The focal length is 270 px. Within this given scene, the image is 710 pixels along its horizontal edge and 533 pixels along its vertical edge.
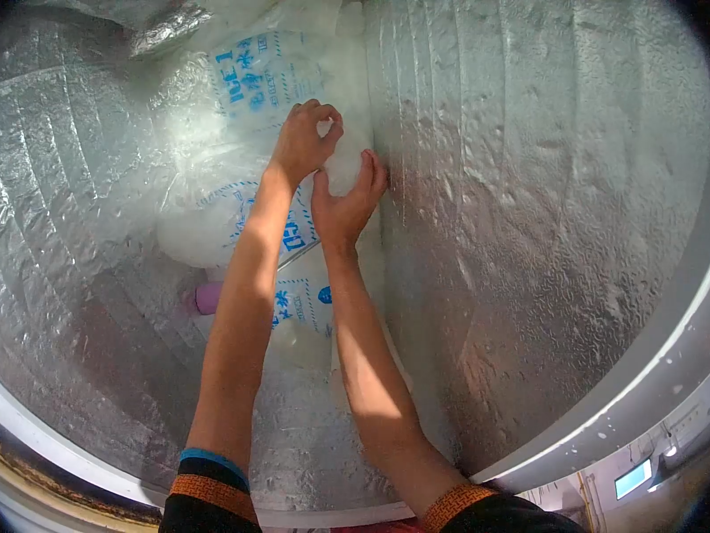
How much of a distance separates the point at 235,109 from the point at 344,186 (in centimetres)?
29.6

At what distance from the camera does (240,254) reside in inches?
11.66

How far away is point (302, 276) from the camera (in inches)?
22.25

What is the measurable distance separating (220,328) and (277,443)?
0.361 m

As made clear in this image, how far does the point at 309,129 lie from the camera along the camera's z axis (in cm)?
34.0

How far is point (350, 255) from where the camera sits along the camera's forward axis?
0.387m

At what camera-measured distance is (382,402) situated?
0.296 meters

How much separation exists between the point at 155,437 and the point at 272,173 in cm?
41.9

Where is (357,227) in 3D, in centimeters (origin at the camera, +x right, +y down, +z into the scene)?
(0.3, -5.6, 39.1)

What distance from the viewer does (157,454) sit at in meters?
0.247

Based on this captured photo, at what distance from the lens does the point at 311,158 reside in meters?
0.348

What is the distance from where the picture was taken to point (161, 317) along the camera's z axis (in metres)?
0.366

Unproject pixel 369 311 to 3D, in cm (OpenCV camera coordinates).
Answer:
(1.9, 5.9, 36.0)

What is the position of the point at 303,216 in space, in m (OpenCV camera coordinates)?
(-0.077, -0.075, 0.399)

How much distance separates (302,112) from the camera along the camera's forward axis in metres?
0.345

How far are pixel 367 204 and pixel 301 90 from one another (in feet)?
0.866
